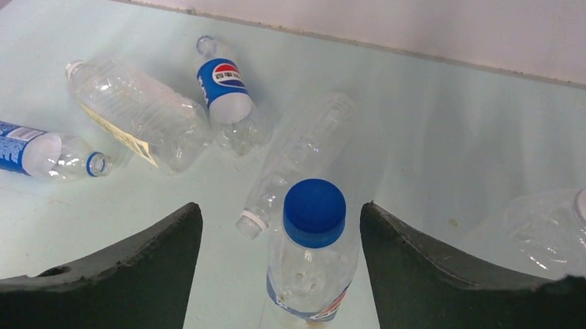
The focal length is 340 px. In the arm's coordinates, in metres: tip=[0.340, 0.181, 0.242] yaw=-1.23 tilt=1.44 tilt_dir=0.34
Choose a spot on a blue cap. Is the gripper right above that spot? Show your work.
Blue cap: at (314, 204)
Spot straight below the gripper: (281, 220)
Gap right in the picture ≈ 0.016 m
Gap up in the picture ≈ 0.006 m
Picture right, in the arm's axes = (cos(yaw), sin(yaw)) = (cos(-1.23), sin(-1.23)) = (0.334, -0.942)
Picture up, in the arm's axes = (-sin(yaw), cos(yaw)) = (0.942, 0.334)
Move = gap right · picture right + gap up · picture up = 0.016 · (0.334, -0.942) + 0.006 · (0.942, 0.334) = (0.011, -0.013) m
Goal = tip + move = (0.340, 0.181) + (0.011, -0.013) = (0.351, 0.168) m
Distance to move = √(0.011² + (-0.013)²) = 0.017 m
Lined up (within 0.02 m)? 0.017 < 0.02, so yes
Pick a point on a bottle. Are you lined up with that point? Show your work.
Bottle: at (50, 156)
Spot straight below the gripper: (281, 220)
Gap right in the picture ≈ -0.289 m
Gap up in the picture ≈ 0.167 m
Picture right, in the arm's axes = (cos(yaw), sin(yaw)) = (cos(-1.23), sin(-1.23)) = (0.334, -0.942)
Picture up, in the arm's axes = (-sin(yaw), cos(yaw)) = (0.942, 0.334)
Move = gap right · picture right + gap up · picture up = -0.289 · (0.334, -0.942) + 0.167 · (0.942, 0.334) = (0.061, 0.328) m
Goal = tip + move = (0.340, 0.181) + (0.061, 0.328) = (0.401, 0.509) m
Distance to move = √(0.061² + 0.328²) = 0.334 m
Lined up (within 0.02 m)? 0.334 ≥ 0.02, so no
